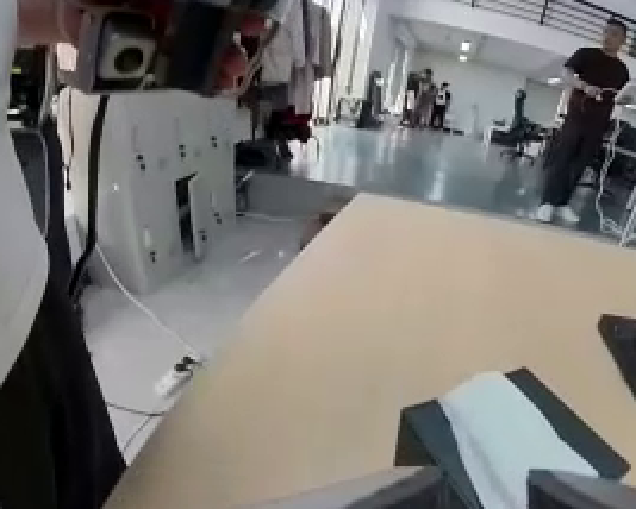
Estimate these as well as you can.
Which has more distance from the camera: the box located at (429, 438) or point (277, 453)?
Point (277, 453).

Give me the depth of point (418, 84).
5.034m.

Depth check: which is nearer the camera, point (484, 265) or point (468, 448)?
Point (468, 448).

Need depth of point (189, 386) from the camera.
0.336m.

